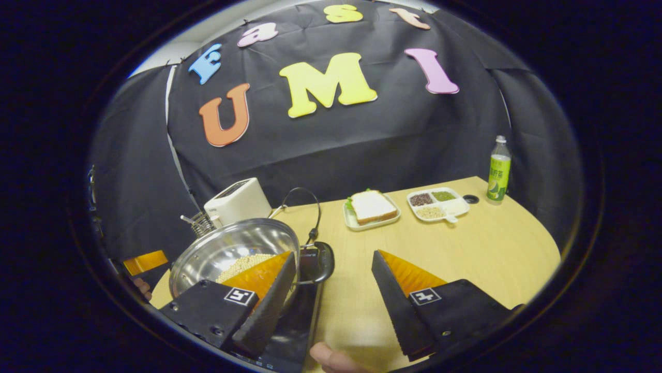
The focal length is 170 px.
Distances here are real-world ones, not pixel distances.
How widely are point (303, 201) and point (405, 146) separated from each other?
529 millimetres

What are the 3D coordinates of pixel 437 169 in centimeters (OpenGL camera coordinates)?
(47.9, 11.4, -64.4)

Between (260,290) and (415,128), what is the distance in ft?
2.41

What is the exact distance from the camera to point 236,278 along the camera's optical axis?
0.09m

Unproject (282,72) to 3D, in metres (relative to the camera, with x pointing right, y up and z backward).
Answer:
(-0.220, 0.600, -0.535)

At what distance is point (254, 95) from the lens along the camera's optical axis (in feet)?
1.86

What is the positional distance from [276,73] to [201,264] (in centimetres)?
82.6

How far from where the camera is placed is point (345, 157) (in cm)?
66.6

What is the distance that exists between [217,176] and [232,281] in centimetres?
78.3

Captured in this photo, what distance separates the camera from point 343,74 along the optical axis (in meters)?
0.54

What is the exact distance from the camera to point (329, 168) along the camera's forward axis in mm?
691

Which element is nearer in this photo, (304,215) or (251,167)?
(304,215)

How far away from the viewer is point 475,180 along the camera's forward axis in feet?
1.55

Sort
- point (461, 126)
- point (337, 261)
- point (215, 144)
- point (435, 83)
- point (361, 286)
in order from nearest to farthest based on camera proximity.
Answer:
point (361, 286)
point (337, 261)
point (435, 83)
point (461, 126)
point (215, 144)

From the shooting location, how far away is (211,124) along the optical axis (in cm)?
58.0

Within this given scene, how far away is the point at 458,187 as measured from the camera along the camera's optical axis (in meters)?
0.47

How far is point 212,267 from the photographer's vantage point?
233mm

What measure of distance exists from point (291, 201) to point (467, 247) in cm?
70.7

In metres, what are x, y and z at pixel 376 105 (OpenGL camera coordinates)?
(0.178, 0.389, -0.574)

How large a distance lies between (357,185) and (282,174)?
0.33m

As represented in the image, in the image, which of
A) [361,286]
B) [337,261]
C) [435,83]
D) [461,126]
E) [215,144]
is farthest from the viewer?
[215,144]

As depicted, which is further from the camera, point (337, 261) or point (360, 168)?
point (360, 168)

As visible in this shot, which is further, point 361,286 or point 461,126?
point 461,126
